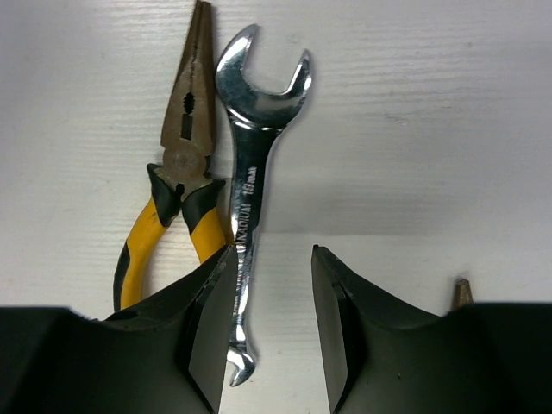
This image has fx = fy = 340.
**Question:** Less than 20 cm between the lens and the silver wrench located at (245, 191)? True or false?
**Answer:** true

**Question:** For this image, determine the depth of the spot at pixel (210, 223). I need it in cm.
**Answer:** about 14.9 cm

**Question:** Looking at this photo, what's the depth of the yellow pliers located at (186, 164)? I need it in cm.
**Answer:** about 13.9 cm

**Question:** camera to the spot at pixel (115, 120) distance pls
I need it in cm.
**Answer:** about 14.3 cm

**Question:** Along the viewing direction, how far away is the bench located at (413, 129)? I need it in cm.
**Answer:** about 14.0 cm

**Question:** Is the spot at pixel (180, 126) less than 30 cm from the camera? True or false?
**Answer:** true

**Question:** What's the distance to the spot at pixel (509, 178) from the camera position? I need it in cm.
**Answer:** about 14.7 cm

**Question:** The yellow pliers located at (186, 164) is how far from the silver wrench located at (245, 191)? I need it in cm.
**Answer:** about 2.7 cm

